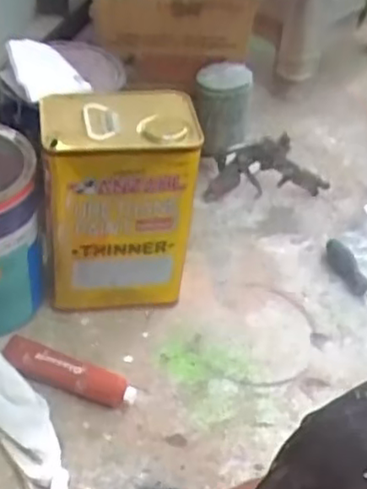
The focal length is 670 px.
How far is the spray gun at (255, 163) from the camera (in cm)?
97.7
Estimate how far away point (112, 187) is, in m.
0.741
